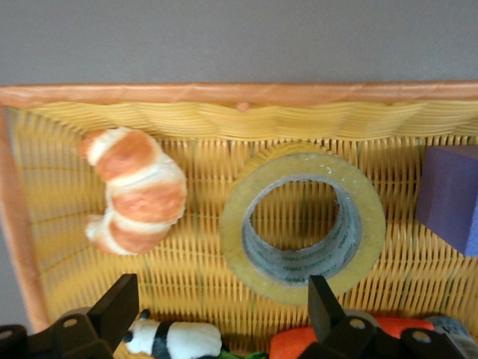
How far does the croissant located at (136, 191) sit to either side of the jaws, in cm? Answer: 5.9 cm left.
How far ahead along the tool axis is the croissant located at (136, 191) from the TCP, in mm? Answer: 31 mm.
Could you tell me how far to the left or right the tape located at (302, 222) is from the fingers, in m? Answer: 0.062 m right.
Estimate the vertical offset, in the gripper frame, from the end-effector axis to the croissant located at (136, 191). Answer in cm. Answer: 5.4 cm up.
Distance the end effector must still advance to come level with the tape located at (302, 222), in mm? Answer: 82 mm.
